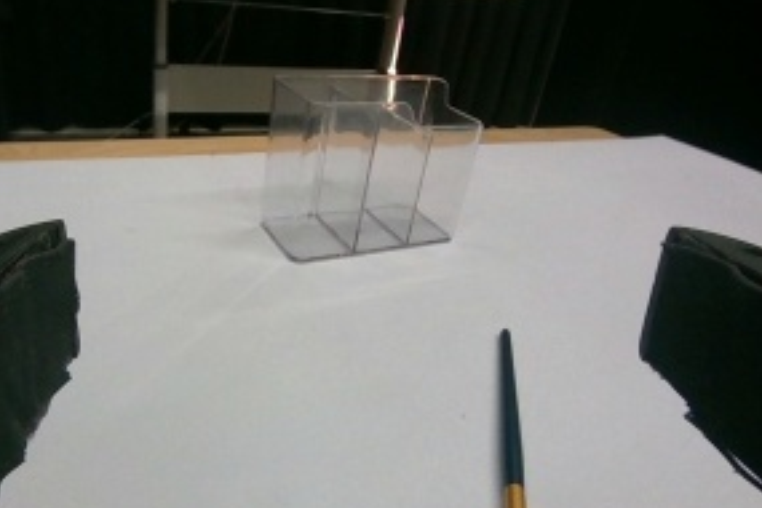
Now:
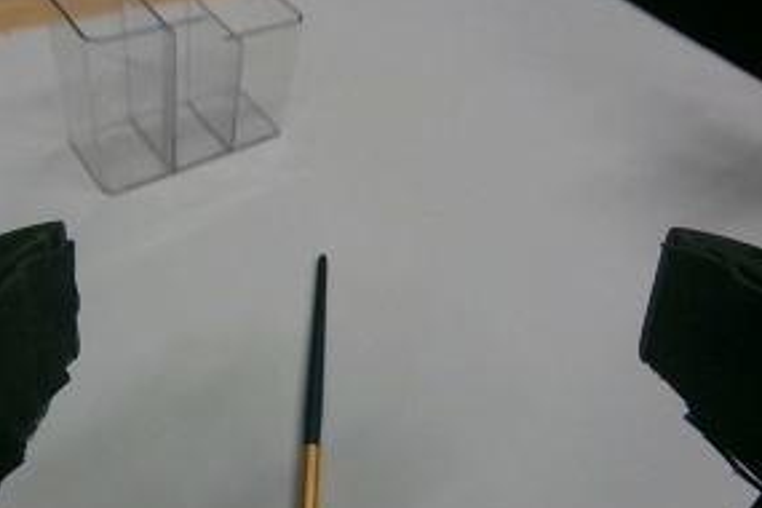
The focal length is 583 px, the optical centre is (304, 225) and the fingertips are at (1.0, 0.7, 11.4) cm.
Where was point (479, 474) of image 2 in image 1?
out of view
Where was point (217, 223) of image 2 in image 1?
[395, 296]
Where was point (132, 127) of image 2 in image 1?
[318, 220]
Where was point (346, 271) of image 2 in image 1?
[529, 346]
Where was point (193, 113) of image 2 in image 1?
[373, 219]
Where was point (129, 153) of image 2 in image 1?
[315, 236]
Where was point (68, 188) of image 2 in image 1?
[258, 253]
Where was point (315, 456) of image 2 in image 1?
[521, 497]
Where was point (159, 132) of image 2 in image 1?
[342, 225]
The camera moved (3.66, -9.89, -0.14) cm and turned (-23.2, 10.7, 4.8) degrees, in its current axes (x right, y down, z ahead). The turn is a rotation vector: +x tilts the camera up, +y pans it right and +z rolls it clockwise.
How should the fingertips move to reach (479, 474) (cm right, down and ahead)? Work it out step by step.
In image 1: out of view, so can't triangulate
Estimated depth ≈ 26.3 cm
Right of the camera = (x - centre x) × depth / focal length = (479 - 304) × 26.3 / 583 = 7.9 cm
Down from the camera = (y - centre y) × depth / focal length = (474 - 225) × 26.3 / 583 = 11.2 cm
From the fingertips = (right, down, depth) - fingertips = (7.9, 11.2, 26.3) - (1.0, 0.7, 11.4) = (6.9, 10.5, 14.9) cm
Is that point where the fingertips would close? no
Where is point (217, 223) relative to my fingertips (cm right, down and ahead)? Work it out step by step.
In image 1: (395, 296)
Lens distortion: small
With the camera's turn undone = (395, 296) rotated by (23.2, -10.7, -4.8) degrees = (281, 52)
Parallax in y = 52 - 223 = -171 px
Pixels from centre = 52 - 225 = -173 px
Depth = (focal length × move down - pixels from centre × move ahead) / parallax = (583 × (-9.89) - (-173) × (-0.14)) / (-171) = (-5765.87 - 24.22) / (-171) = -5790.09 / (-171) = 33.9 cm
Right of the camera = (x - centre x) × depth / focal length = (217 - 304) × 33.9 / 583 = -5.1 cm
Down from the camera = (y - centre y) × depth / focal length = (223 - 225) × 33.9 / 583 = -0.1 cm
From the fingertips = (right, down, depth) - fingertips = (-5.1, -0.1, 33.9) - (1.0, 0.7, 11.4) = (-6.1, -0.8, 22.5) cm
Is that point where the fingertips would close? no
